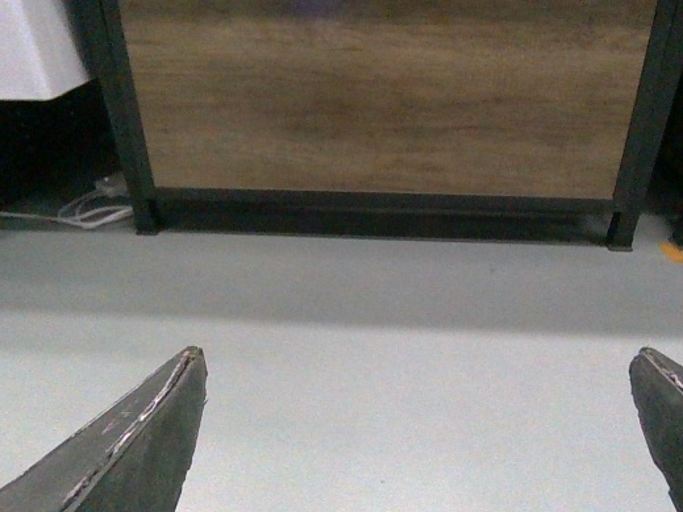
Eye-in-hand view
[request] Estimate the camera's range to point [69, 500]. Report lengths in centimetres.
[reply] I'd say 6.6 centimetres.
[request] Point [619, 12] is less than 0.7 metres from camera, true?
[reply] no
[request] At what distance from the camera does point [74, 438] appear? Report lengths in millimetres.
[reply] Estimated at 77 millimetres.
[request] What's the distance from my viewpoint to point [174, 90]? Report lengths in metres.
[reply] Its depth is about 1.023 metres.
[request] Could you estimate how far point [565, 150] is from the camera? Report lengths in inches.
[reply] Its depth is about 38.9 inches.
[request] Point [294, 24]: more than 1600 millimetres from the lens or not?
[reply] no
